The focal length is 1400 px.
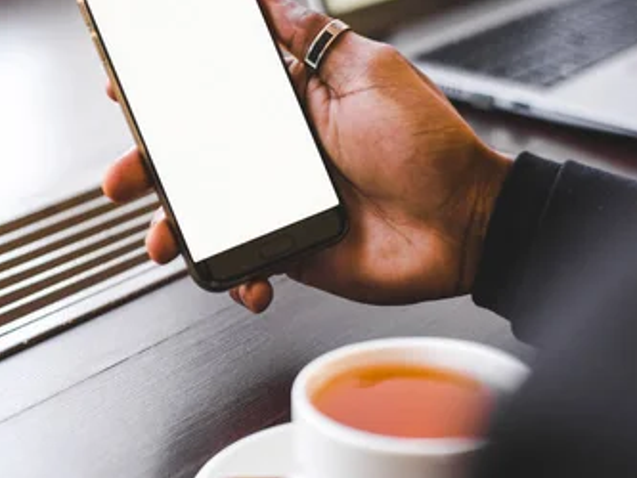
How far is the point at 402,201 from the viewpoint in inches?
34.0

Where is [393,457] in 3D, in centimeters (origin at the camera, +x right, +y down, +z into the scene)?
(3, 8, 53)

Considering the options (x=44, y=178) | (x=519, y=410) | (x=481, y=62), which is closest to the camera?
(x=519, y=410)

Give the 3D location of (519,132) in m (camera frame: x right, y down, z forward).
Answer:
(0.16, -0.09, 1.12)

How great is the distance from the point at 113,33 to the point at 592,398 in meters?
0.51

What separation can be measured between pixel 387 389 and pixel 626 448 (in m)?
0.27

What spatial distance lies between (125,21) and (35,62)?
0.50 metres

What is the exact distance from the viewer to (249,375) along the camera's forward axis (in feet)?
2.52

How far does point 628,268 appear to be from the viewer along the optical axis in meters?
0.36

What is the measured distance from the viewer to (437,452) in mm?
523

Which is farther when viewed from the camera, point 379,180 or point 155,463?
point 379,180

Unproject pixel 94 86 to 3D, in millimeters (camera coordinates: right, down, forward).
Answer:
(-195, -132, 1208)

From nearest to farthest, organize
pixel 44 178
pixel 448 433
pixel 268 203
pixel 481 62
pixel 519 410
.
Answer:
pixel 519 410 → pixel 448 433 → pixel 268 203 → pixel 44 178 → pixel 481 62

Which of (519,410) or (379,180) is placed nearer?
(519,410)

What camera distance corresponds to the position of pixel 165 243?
2.61 ft

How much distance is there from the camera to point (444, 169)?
0.85 meters

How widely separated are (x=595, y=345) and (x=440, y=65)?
0.89 m

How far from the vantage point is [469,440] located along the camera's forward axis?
1.80 feet

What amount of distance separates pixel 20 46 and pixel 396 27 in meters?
0.36

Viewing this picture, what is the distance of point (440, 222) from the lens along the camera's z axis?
855 millimetres

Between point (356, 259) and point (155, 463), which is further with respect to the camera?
point (356, 259)

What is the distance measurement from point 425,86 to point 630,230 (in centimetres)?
18

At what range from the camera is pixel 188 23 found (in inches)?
31.8
